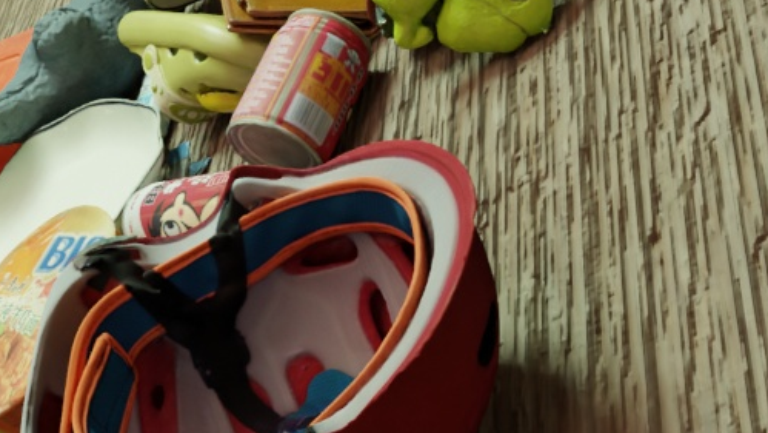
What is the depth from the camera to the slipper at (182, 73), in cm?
102.5
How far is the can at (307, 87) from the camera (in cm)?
89.4
